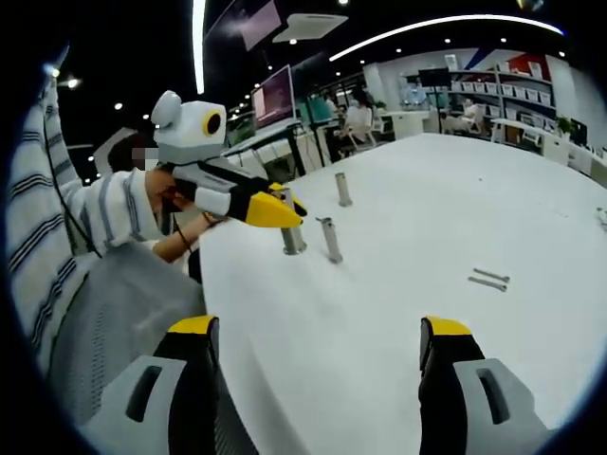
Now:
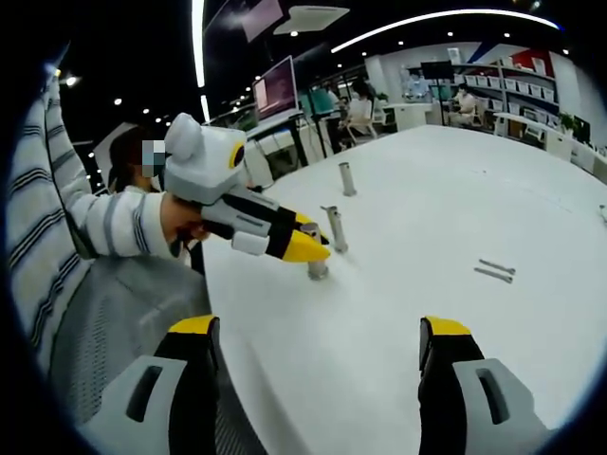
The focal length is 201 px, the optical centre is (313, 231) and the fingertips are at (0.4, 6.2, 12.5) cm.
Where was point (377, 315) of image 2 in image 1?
[373, 321]
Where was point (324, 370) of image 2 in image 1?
[320, 373]
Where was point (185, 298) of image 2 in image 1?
[182, 304]
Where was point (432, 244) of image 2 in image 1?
[427, 253]
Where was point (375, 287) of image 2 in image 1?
[369, 295]
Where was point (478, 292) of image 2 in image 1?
[473, 300]
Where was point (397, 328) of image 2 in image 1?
[393, 334]
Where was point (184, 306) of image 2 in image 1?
[181, 312]
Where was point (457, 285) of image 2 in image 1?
[451, 294]
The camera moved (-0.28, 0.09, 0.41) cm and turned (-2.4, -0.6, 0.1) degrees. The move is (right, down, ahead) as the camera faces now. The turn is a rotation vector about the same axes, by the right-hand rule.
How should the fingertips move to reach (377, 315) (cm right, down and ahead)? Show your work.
Match in image 1: (373, 321)
Lens distortion: small
Without the rotation = (373, 321) rotated by (2.4, 0.6, -0.1) degrees = (374, 311)
Parallax in y = 311 - 315 = -4 px, too small to triangulate
Depth ~ 17.2 cm
Right of the camera ~ 6.1 cm
Down from the camera ~ 7.9 cm
Offset = (right, down, depth) - fingertips = (6.1, 7.9, 17.2) - (0.4, 6.2, 12.5) = (5.7, 1.7, 4.7) cm
Would closing now pinch that exact spot? no
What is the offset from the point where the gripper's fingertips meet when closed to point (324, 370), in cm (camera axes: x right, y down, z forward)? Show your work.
Match in image 1: (320, 373)
Lens distortion: too large to triangulate
Depth ~ 14.0 cm
Right of the camera ~ 1.0 cm
Down from the camera ~ 11.7 cm
Offset = (right, down, depth) - fingertips = (1.0, 11.7, 14.0) - (0.4, 6.2, 12.5) = (0.6, 5.5, 1.5) cm
Would closing now pinch that exact spot? no
